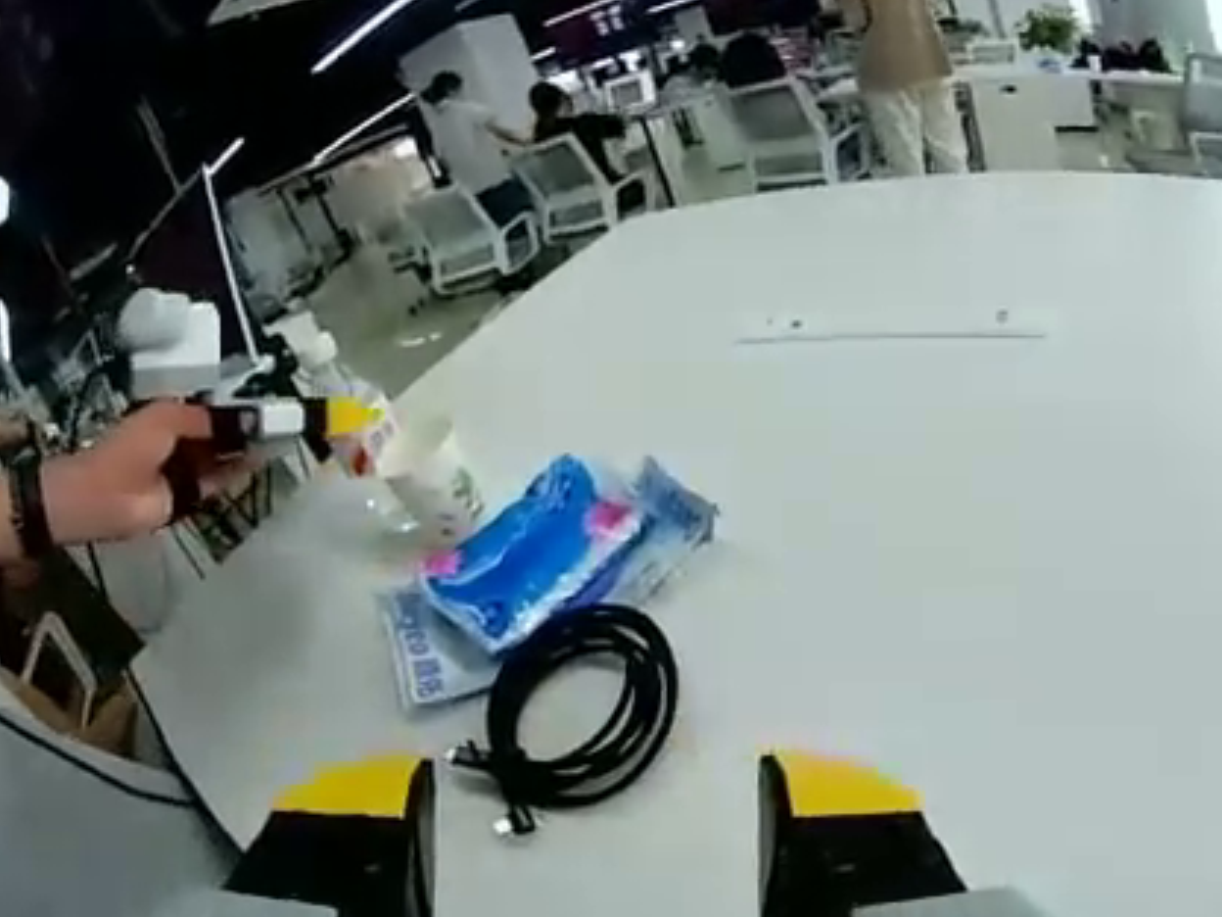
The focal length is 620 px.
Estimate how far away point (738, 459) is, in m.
0.42
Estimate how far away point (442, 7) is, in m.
4.52
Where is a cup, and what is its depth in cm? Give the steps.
Location: (436, 501)
Opposite edges: (398, 498), (467, 465)
Apparent size = √((467 - 398)² + (498 - 465)²) = 76 px
True size ≈ 5.5 cm
Depth = focal length · true size / apparent size = 620 · 5.5 / 76 = 44.9 cm
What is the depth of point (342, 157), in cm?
506.4
